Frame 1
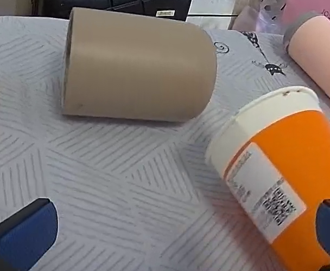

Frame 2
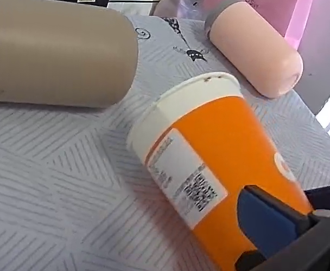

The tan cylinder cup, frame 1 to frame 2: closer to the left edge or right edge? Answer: Left edge
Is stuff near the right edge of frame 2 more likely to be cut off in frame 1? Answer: Yes
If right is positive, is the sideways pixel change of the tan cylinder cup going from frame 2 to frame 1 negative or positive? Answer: Positive
